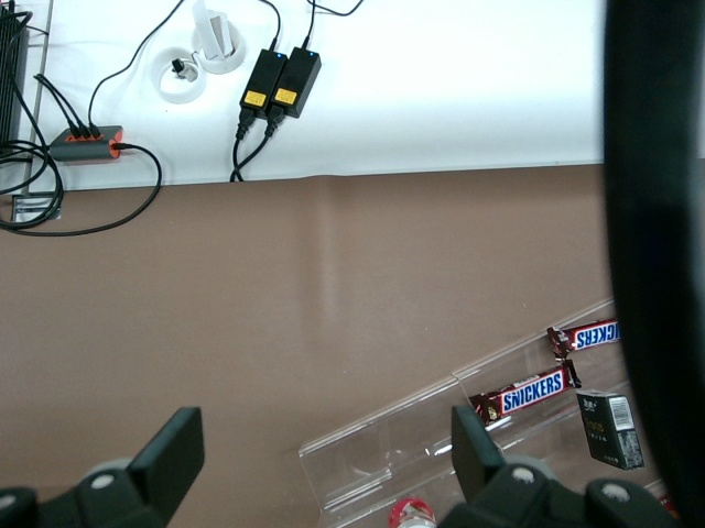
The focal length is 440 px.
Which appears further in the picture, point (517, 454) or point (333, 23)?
point (333, 23)

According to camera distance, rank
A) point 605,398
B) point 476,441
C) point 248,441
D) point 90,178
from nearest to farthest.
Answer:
point 476,441 < point 605,398 < point 248,441 < point 90,178

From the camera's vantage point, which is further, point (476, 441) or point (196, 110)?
point (196, 110)

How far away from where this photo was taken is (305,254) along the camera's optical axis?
0.614m

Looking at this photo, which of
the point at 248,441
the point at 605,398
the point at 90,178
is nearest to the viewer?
the point at 605,398

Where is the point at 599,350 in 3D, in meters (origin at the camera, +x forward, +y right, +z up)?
(0.552, 0.302, -0.113)

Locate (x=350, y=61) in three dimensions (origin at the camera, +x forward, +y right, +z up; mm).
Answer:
(684, -13, 312)

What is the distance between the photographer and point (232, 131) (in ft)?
2.125

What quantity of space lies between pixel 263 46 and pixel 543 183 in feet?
1.562

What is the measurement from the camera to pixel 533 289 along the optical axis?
0.596m

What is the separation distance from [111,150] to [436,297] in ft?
1.642

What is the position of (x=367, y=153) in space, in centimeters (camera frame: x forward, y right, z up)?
(65.6, 1.2, 16.2)

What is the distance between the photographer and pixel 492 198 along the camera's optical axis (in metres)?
0.648

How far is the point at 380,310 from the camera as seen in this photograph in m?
0.591

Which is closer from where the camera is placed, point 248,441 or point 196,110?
point 248,441

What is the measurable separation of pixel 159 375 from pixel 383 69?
1.792 feet

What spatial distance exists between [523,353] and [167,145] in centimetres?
58.0

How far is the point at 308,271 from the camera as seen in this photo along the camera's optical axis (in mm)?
606

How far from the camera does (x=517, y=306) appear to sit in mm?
590

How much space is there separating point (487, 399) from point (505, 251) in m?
0.210

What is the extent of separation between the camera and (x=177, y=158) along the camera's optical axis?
647mm

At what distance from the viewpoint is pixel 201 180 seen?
65.2 cm

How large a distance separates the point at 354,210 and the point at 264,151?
0.525 ft
